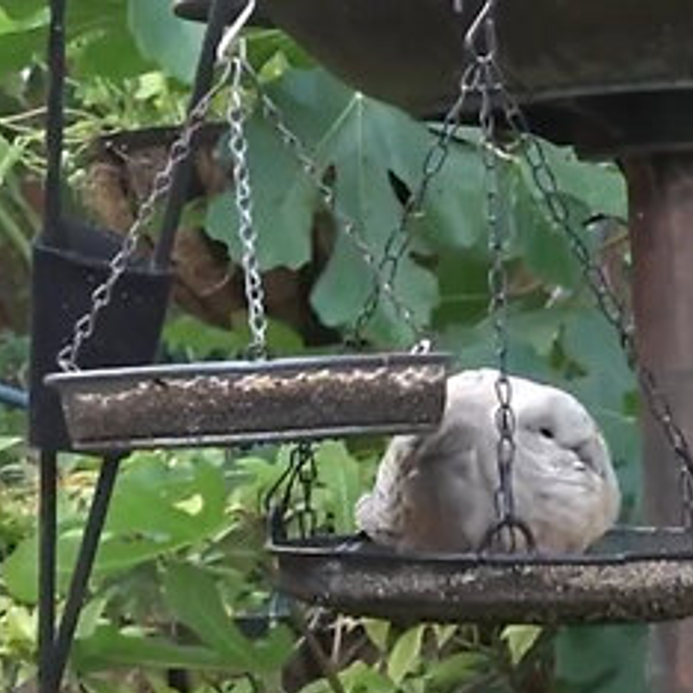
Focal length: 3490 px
How far would I have to move to get from the feeder tray at x=525, y=581 to the dove at x=466, y=475 in a straight line?
Answer: 0.13 meters.
what is distance of the feeder tray at x=525, y=581 to the camera
Answer: 1.80 meters.
How far from the camera would you say the dove at x=466, y=475 is?
Answer: 1.92 meters.
